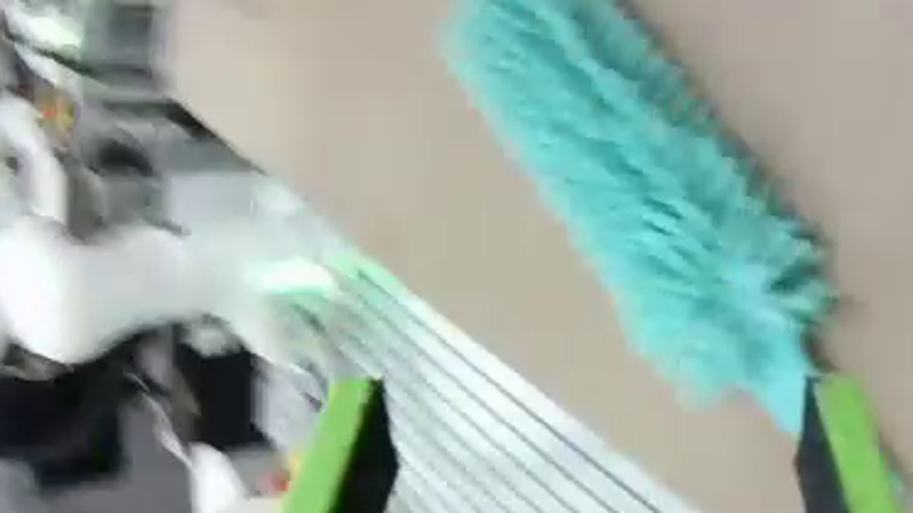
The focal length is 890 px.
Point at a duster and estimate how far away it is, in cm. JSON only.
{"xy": [636, 175], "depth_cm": 45.8}
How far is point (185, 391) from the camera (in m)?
2.360
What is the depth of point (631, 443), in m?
0.512
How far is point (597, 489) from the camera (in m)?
0.745
